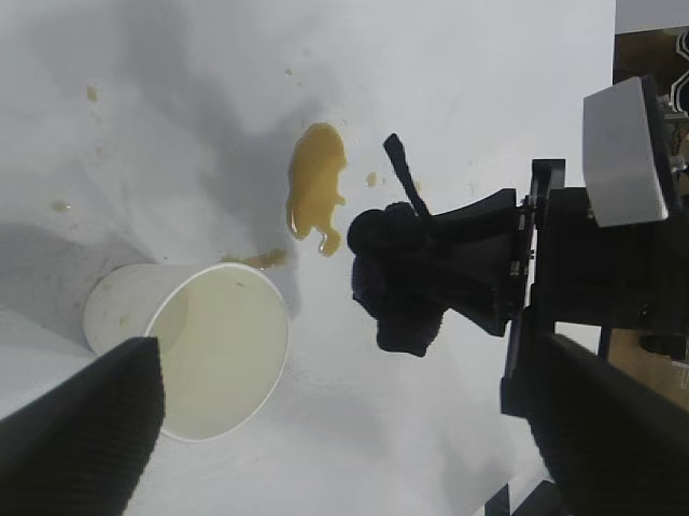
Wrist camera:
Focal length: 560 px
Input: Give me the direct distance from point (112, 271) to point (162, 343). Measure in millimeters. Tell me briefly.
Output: Estimated: 46 mm.
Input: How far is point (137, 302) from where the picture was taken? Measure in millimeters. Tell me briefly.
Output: About 211 mm from the camera.
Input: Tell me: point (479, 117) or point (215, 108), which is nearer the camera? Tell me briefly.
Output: Should be point (215, 108).
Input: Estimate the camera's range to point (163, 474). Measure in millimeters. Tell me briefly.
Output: Around 293 mm.
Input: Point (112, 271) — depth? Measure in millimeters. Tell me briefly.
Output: Somewhere near 261 mm.
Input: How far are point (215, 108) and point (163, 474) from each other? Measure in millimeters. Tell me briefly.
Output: Somewhere around 194 mm.
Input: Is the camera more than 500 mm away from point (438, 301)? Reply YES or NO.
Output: NO
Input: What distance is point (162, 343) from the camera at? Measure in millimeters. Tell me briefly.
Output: I'd estimate 282 mm.
